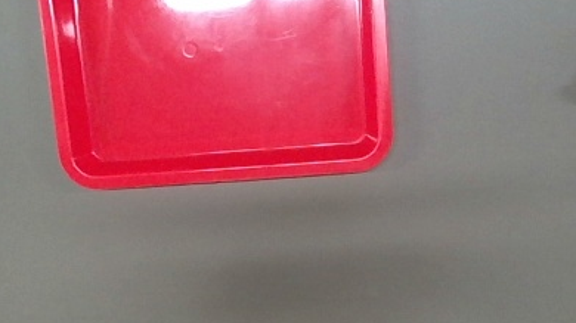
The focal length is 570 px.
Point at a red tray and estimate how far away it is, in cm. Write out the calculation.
Position in the image: (216, 31)
Edge pixels: (46, 54), (384, 29)
Apparent size = sqrt((384 - 46)**2 + (54 - 29)**2) = 339 px
Physical size ~ 33.0 cm
Distance = focal length * physical size / apparent size = 570 * 33.0 / 339 = 55.5 cm
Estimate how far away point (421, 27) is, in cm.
57.8
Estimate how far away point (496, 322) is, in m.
0.627
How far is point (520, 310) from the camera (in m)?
0.624
